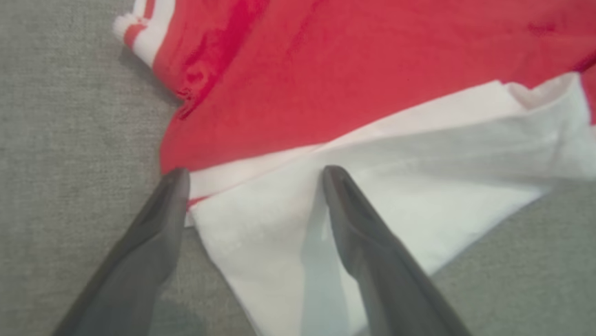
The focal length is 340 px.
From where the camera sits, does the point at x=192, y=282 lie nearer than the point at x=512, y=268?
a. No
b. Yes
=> b
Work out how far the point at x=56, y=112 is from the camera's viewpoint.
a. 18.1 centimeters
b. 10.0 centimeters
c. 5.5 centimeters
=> b
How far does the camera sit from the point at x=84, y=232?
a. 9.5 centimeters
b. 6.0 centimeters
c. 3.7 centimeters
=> a
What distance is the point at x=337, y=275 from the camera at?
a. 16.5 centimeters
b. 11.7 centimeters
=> b
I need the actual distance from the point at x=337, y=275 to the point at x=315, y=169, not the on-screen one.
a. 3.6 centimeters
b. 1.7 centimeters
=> a
